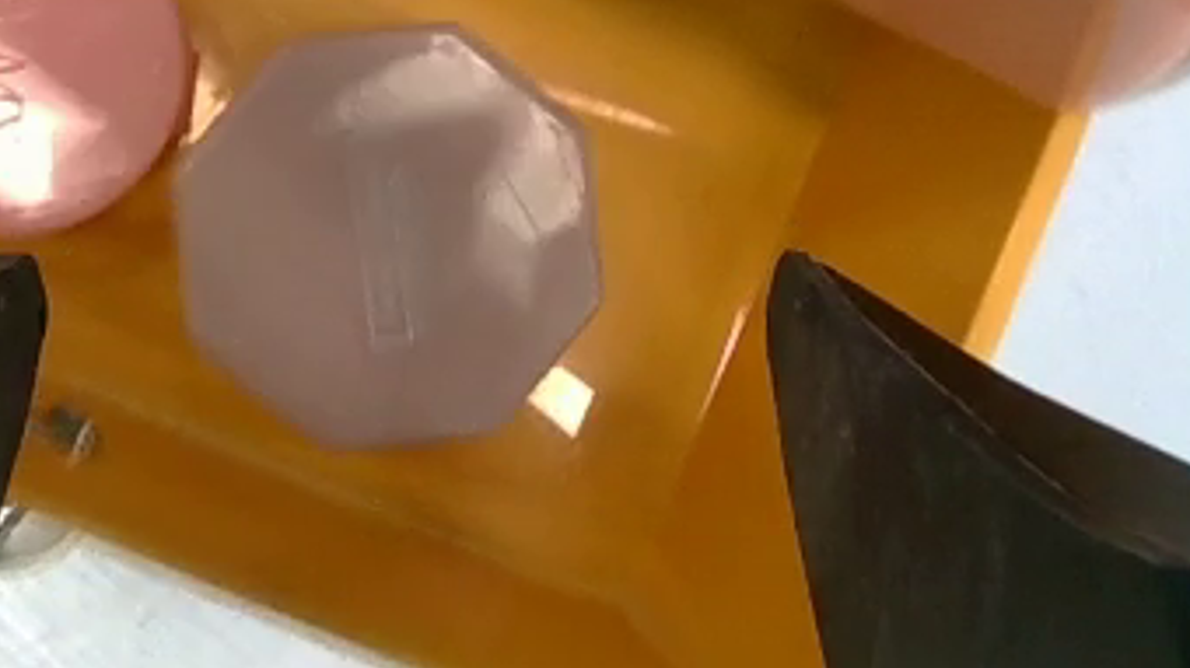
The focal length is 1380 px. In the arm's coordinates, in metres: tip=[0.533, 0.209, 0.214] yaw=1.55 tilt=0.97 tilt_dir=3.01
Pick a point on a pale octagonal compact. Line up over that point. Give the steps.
Pale octagonal compact: pixel (393, 232)
Spot straight below the gripper: (359, 276)
Gap right in the picture: about 0.006 m
Gap up in the picture: about 0.007 m
Picture right, in the arm's axes = (cos(yaw), sin(yaw)) = (cos(1.55), sin(1.55)) = (0.021, 1.000)
Picture up, in the arm's axes = (-sin(yaw), cos(yaw)) = (-1.000, 0.021)
Move = gap right * picture right + gap up * picture up = 0.006 * (0.021, 1.000) + 0.007 * (-1.000, 0.021) = (-0.007, 0.006) m
Goal = tip + move = (0.533, 0.209) + (-0.007, 0.006) = (0.526, 0.215) m
Distance to move = sqrt((-0.007)^2 + 0.006^2) = 0.009 m
Lined up to begin with (within 0.02 m)? 0.009 < 0.02, so yes
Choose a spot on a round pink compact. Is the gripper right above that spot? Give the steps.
Round pink compact: pixel (8, 57)
Spot straight below the gripper: (359, 276)
Gap right in the picture: about -0.054 m
Gap up in the picture: about 0.034 m
Picture right, in the arm's axes = (cos(yaw), sin(yaw)) = (cos(1.55), sin(1.55)) = (0.021, 1.000)
Picture up, in the arm's axes = (-sin(yaw), cos(yaw)) = (-1.000, 0.021)
Move = gap right * picture right + gap up * picture up = -0.054 * (0.021, 1.000) + 0.034 * (-1.000, 0.021) = (-0.035, -0.053) m
Goal = tip + move = (0.533, 0.209) + (-0.035, -0.053) = (0.498, 0.156) m
Distance to move = sqrt((-0.035)^2 + (-0.053)^2) = 0.064 m
Lined up (within 0.02 m)? 0.064 >= 0.02, so no
